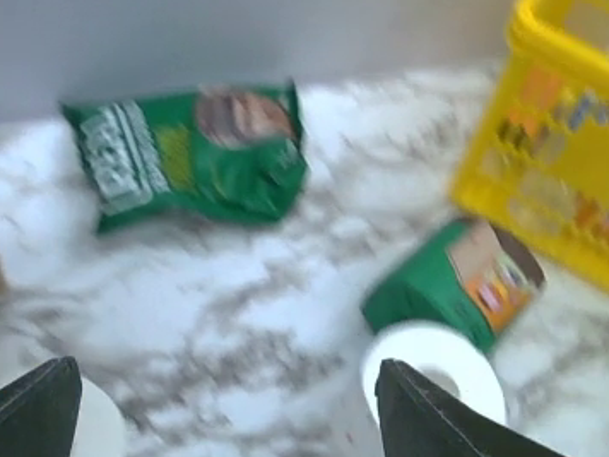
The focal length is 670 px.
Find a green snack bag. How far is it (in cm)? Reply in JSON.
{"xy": [218, 153], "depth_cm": 65.0}
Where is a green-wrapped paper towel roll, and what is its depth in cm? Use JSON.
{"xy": [473, 279], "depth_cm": 54.0}
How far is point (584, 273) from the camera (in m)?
0.683
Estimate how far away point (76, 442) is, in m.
0.430
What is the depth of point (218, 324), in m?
0.611
